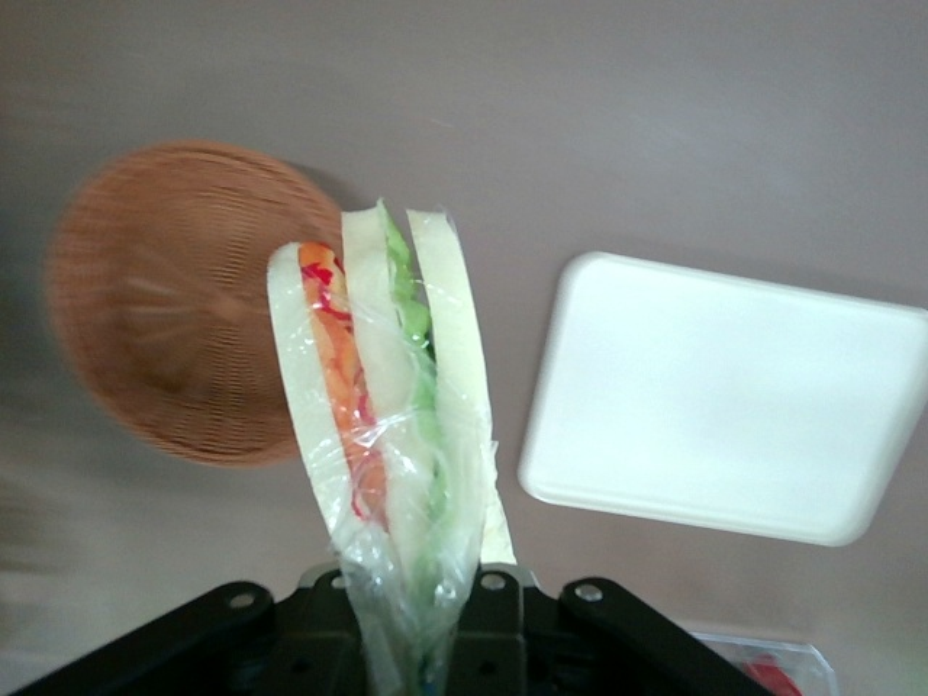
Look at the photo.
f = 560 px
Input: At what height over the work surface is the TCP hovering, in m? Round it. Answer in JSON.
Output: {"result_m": 0.39}
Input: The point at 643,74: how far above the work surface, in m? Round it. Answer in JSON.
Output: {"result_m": 0.00}
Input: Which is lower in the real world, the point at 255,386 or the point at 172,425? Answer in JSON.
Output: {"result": "point at 255,386"}
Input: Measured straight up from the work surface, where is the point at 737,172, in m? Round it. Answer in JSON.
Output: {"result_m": 0.00}
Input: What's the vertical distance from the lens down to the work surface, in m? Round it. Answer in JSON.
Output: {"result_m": 0.53}
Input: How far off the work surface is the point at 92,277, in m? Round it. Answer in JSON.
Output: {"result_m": 0.03}
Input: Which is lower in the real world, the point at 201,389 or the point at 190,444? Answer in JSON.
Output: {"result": "point at 201,389"}
